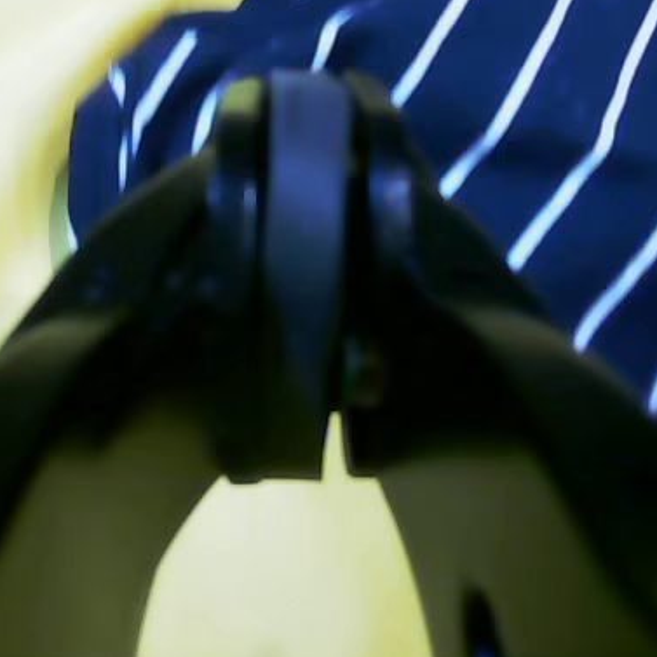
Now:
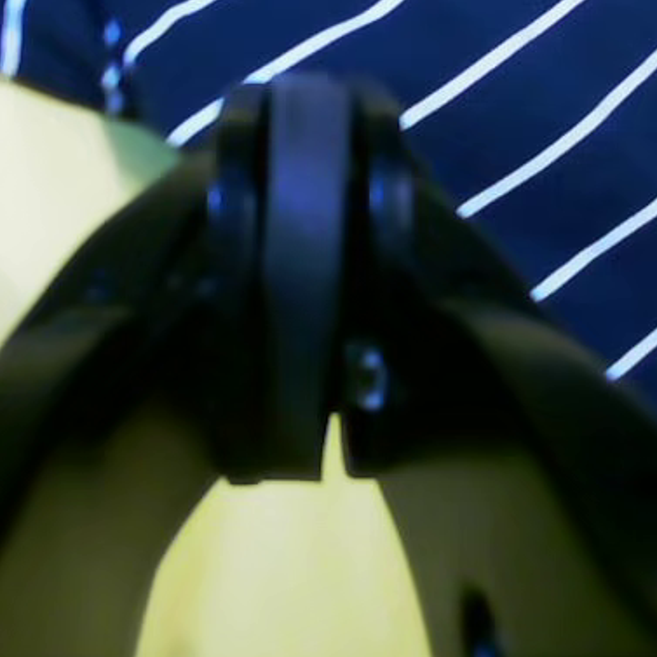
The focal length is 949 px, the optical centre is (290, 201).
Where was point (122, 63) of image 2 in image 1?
hidden
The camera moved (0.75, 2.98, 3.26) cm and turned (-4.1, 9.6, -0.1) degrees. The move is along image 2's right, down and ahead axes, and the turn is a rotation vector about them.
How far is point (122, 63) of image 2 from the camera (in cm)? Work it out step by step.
In image 1: hidden, so can't triangulate
Depth by eye: about 24.5 cm
